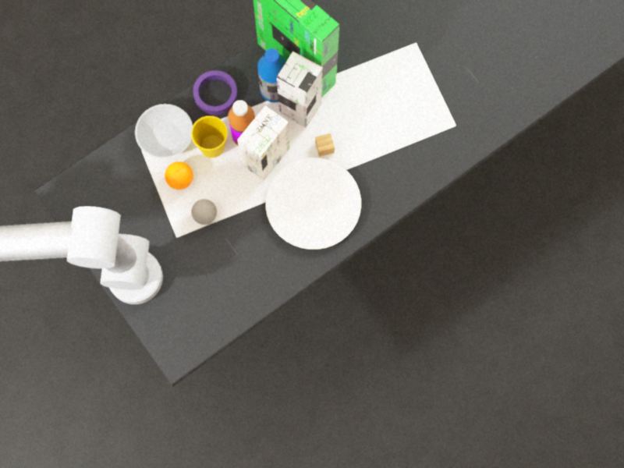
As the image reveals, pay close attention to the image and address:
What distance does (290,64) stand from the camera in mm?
2295

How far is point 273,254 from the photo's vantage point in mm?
2408

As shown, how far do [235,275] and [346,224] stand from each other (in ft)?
0.879

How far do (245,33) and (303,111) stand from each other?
36.80 inches

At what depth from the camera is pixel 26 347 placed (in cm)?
300.8

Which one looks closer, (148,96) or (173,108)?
(173,108)

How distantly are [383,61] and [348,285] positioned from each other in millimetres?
760

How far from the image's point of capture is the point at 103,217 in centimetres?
203.5

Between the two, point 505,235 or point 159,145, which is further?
point 505,235

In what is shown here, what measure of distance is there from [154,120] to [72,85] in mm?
829

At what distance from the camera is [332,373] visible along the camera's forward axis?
9.817 feet

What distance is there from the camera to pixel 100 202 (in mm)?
2438

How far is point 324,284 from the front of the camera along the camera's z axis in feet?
10.026

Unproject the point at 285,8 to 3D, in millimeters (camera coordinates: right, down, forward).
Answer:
(-55, -456, 2222)

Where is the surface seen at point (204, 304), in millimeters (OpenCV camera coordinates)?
(-233, 153, 2379)

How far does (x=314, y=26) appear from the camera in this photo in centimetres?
221.2

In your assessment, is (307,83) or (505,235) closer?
(307,83)
